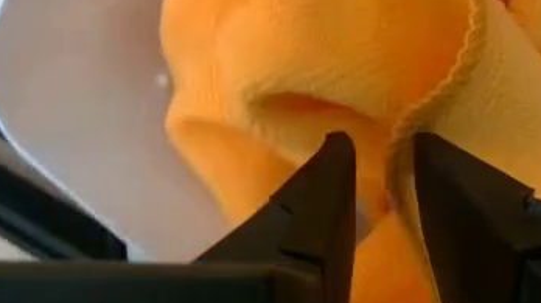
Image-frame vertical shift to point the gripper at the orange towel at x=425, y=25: Up
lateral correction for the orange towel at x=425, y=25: Right by 1 cm
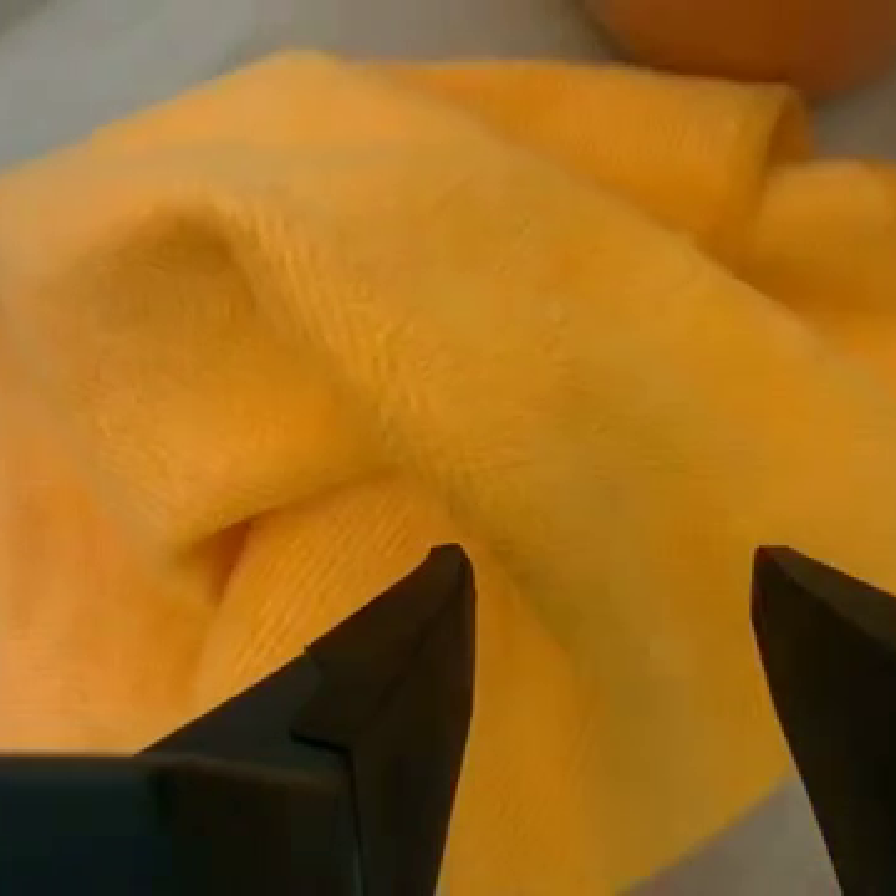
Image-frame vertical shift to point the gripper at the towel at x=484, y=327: Up
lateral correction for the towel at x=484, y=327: Left by 2 cm
